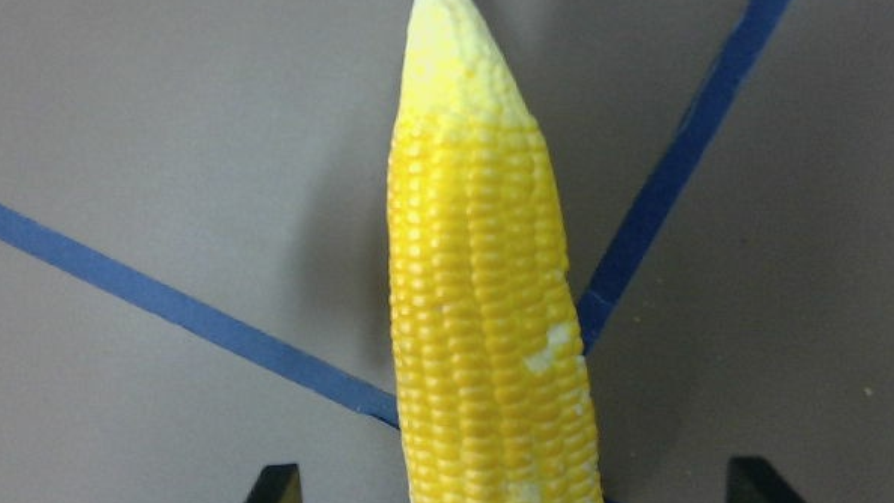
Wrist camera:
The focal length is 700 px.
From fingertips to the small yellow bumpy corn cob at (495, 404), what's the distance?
It's 2 cm.
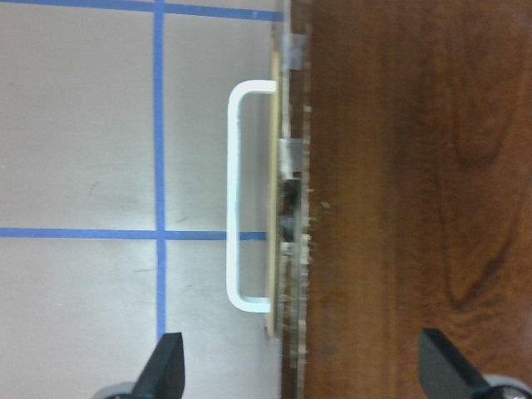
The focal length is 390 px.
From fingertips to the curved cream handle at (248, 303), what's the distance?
It's 13 cm.
